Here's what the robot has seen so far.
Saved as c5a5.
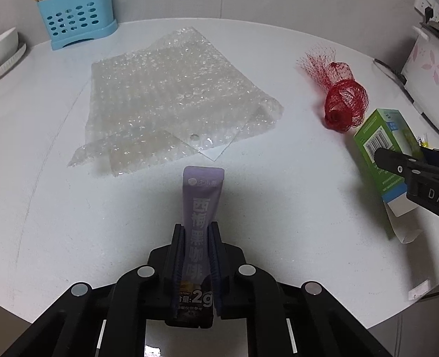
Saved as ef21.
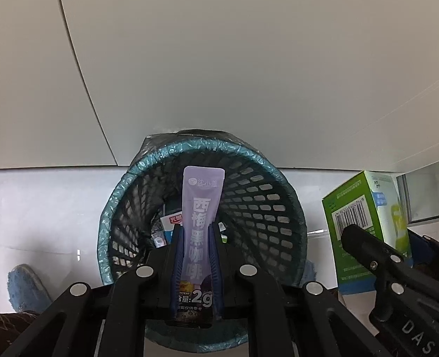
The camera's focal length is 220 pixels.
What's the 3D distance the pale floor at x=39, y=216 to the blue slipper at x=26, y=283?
About 6.7 inches
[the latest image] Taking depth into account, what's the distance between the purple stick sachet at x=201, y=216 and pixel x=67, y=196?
About 17.5 inches
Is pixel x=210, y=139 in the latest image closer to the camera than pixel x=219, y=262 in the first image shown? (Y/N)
N
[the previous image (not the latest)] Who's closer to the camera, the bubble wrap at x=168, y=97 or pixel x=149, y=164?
Pixel x=149, y=164
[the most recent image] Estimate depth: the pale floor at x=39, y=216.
About 14.9 inches
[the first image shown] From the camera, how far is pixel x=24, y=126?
About 7.5 inches
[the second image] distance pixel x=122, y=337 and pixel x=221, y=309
About 1.4 inches
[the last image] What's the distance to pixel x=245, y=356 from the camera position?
About 17.8 inches
